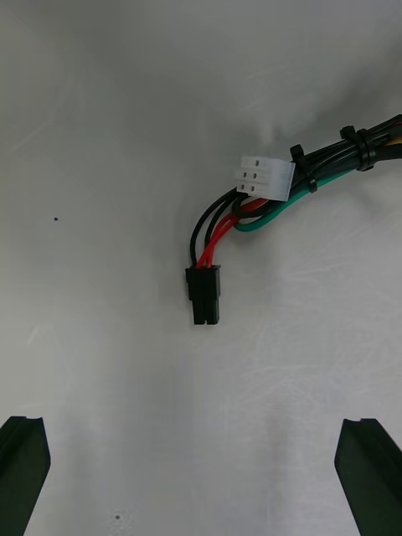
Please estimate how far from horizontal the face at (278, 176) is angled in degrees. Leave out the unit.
39
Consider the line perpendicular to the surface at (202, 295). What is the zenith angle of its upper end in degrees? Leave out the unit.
6
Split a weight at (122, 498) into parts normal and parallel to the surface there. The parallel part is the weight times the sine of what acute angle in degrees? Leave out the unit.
0
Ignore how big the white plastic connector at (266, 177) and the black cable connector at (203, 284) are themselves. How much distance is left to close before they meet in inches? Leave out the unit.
1.3
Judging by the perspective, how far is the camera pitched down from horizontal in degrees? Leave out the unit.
79
